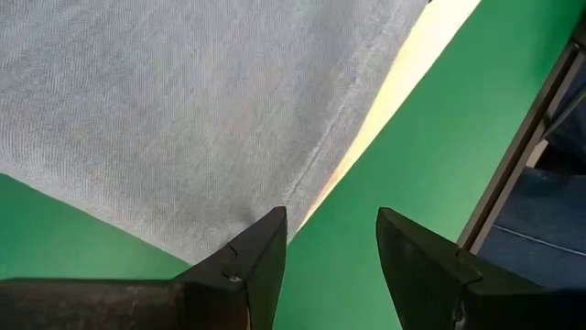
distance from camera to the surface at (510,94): 21.1 centimetres
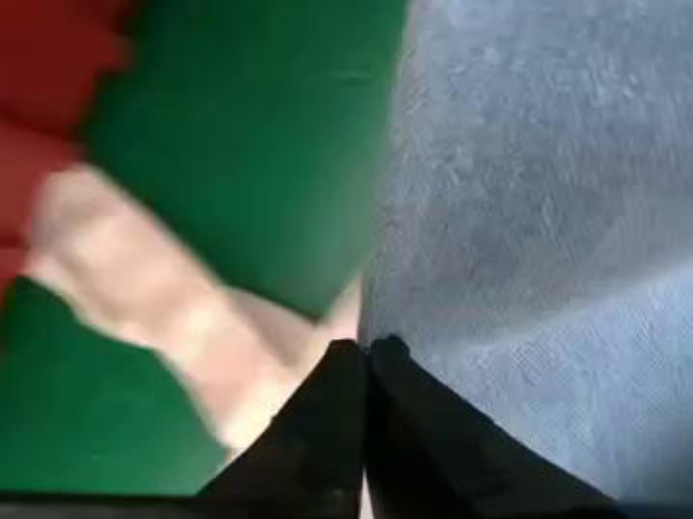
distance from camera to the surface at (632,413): 14.6 centimetres
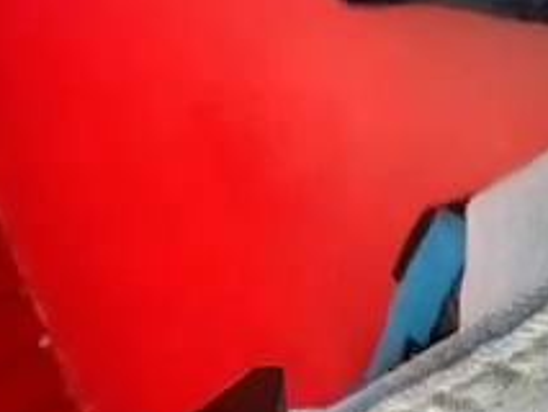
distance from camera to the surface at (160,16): 39.4 centimetres
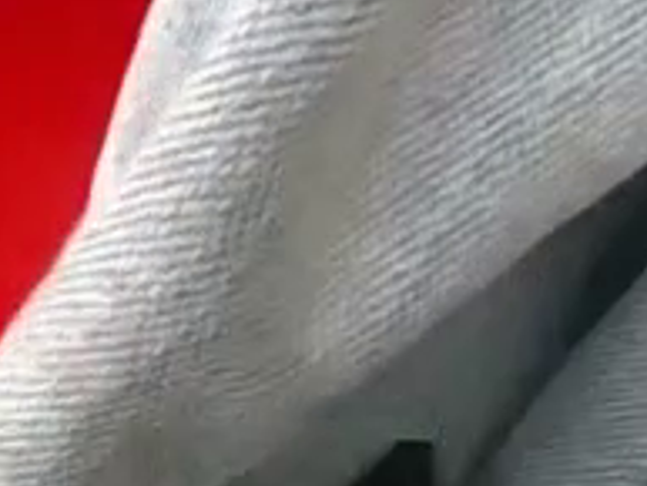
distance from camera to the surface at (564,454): 9.6 centimetres
